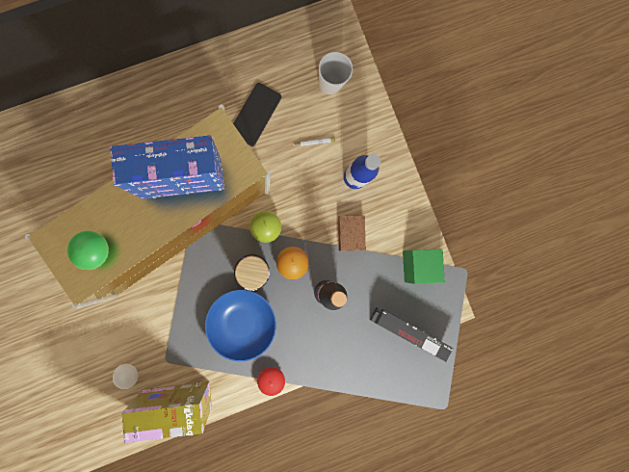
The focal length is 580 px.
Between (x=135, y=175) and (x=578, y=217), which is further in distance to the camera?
(x=578, y=217)

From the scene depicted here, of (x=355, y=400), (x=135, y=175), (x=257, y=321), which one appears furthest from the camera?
(x=355, y=400)

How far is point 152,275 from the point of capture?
1.36 m

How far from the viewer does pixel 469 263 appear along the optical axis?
91.85 inches

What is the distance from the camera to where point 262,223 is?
1323 mm

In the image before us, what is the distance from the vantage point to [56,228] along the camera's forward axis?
1.05m

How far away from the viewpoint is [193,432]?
1153mm

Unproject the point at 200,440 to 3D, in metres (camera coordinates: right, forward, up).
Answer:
(-0.434, 2.210, -0.780)

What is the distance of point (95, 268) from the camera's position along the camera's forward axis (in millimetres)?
1055

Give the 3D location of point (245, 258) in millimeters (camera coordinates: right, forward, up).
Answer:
(-151, 1252, -49)

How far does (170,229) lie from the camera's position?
3.510 feet

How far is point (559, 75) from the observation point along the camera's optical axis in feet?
7.87

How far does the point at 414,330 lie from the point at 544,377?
1.28m

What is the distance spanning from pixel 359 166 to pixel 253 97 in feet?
1.12

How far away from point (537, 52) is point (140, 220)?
1.96 meters

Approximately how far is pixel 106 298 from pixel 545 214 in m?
1.80
